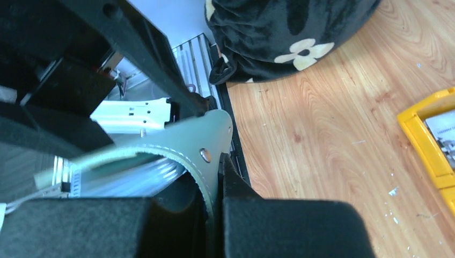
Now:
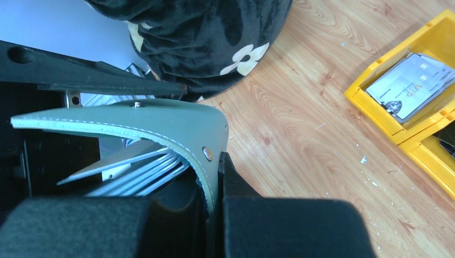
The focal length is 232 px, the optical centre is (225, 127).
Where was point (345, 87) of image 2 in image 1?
[401, 111]
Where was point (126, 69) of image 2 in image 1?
[196, 37]
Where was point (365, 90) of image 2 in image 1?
[423, 119]
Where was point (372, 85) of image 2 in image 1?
[434, 117]
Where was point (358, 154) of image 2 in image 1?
[389, 184]
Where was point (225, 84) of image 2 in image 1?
[277, 73]
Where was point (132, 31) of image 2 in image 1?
[207, 1]
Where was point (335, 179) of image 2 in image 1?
[352, 199]
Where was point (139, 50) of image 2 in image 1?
[208, 19]
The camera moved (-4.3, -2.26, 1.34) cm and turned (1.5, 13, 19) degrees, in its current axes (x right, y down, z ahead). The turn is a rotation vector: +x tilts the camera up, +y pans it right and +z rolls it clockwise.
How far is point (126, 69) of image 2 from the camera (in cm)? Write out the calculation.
Match in image 1: (196, 37)
Lens distortion: small
With the camera's turn undone = (196, 37) rotated by (-1.5, -13, -19) degrees = (112, 62)
Shift in x = 112 − 126 = -14 px
Pixels from centre = 112 − 225 = -113 px
Depth = (focal length × move right − pixels from centre × move ahead) / shift = (232 × (-4.3) − (-113) × 1.34) / (-14) = (-997.6 − (-151.42)) / (-14) = -846.18 / (-14) = 60.4 cm
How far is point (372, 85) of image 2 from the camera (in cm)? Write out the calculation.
Match in image 1: (434, 117)
Lens distortion: small
With the camera's turn undone = (434, 117) rotated by (-1.5, -13, -19) degrees = (343, 74)
Shift in x = 343 − 372 = -29 px
Pixels from centre = 343 − 225 = 118 px
Depth = (focal length × move right − pixels from centre × move ahead) / shift = (232 × (-4.3) − 118 × 1.34) / (-29) = (-997.6 − 158.12) / (-29) = -1155.72 / (-29) = 39.9 cm
